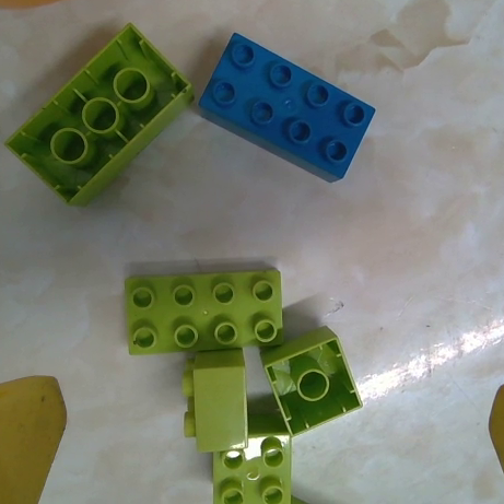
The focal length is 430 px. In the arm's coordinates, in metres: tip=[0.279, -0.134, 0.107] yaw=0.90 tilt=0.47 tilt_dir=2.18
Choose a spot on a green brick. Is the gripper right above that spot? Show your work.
Green brick: pixel (118, 104)
Where the gripper would land: (247, 327)
Offset right in the image: about -0.051 m
Offset up in the image: about 0.086 m
Image right, in the arm's axes = (cos(yaw), sin(yaw)) = (cos(0.90), sin(0.90)) = (0.622, 0.783)
Image up, in the arm's axes = (-sin(yaw), cos(yaw)) = (-0.783, 0.622)
Move = offset right * image right + offset up * image up = -0.051 * (0.622, 0.783) + 0.086 * (-0.783, 0.622) = (-0.099, 0.014) m
Target = tip + move = (0.279, -0.134) + (-0.099, 0.014) = (0.180, -0.120) m
Length of the move = sqrt((-0.099)^2 + 0.014^2) = 0.100 m
Lined up (within 0.02 m)? 0.100 >= 0.02, so no
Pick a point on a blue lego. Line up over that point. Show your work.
Blue lego: pixel (280, 107)
Where the gripper would land: (247, 327)
Offset right in the image: about 0.010 m
Offset up in the image: about 0.087 m
Image right, in the arm's axes = (cos(yaw), sin(yaw)) = (cos(0.90), sin(0.90)) = (0.622, 0.783)
Image up, in the arm's axes = (-sin(yaw), cos(yaw)) = (-0.783, 0.622)
Move = offset right * image right + offset up * image up = 0.010 * (0.622, 0.783) + 0.087 * (-0.783, 0.622) = (-0.062, 0.062) m
Target = tip + move = (0.279, -0.134) + (-0.062, 0.062) = (0.217, -0.072) m
Length of the move = sqrt((-0.062)^2 + 0.062^2) = 0.088 m
Lined up to begin with (within 0.02 m)? 0.088 >= 0.02, so no
